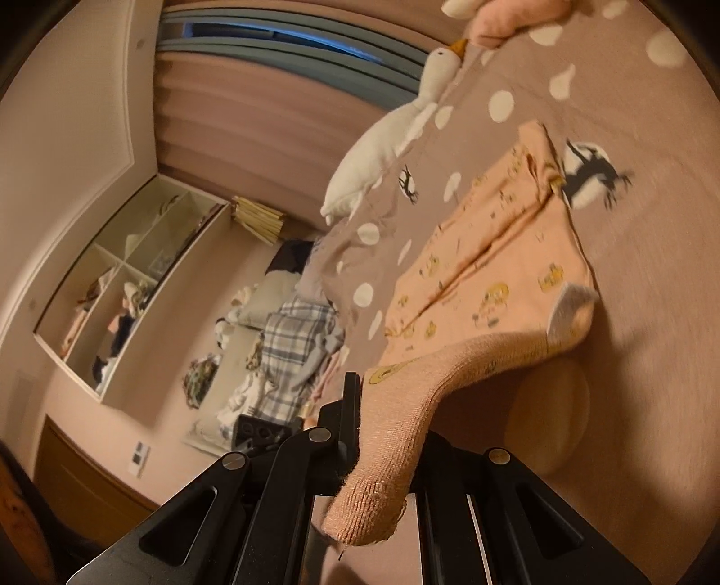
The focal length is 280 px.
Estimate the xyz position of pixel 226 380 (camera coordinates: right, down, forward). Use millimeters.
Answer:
(-680, 363, 1280)

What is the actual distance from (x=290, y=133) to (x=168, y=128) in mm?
1097

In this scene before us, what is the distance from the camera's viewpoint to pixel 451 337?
0.268 metres

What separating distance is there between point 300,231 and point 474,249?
74.52 inches

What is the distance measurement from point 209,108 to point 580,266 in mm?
2042

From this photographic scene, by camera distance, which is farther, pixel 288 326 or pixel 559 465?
pixel 288 326

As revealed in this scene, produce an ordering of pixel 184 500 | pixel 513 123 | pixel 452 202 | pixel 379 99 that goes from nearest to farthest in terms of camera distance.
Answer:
1. pixel 184 500
2. pixel 513 123
3. pixel 452 202
4. pixel 379 99

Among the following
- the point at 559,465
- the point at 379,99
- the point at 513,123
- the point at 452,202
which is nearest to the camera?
the point at 559,465

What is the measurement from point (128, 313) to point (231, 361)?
0.789m

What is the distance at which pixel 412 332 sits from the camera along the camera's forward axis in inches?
14.70

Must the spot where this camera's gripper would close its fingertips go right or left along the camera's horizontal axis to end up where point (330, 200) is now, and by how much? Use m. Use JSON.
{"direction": "left", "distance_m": 0.096}

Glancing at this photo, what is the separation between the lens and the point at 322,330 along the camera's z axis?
3.973 feet

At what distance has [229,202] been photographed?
181.3cm

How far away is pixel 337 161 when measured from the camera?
146.5 centimetres

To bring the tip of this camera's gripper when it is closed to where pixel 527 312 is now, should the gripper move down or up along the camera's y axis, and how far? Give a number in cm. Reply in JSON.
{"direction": "up", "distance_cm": 3.5}

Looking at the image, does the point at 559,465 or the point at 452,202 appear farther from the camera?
the point at 452,202

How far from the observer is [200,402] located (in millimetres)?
1287

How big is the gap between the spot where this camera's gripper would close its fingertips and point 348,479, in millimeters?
64

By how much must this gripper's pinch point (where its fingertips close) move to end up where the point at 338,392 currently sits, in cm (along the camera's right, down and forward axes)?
(-5.1, 16.3, 52.1)

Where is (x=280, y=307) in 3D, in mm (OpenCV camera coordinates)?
(-443, -13, 1531)

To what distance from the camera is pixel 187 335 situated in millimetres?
1533

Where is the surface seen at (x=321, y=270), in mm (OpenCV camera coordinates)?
(-130, -137, 968)

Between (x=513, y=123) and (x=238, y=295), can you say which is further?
(x=238, y=295)

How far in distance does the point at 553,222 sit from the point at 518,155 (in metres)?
0.135

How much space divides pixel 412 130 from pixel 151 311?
1642mm

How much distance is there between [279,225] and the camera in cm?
181.3

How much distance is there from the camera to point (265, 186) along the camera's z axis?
1731mm
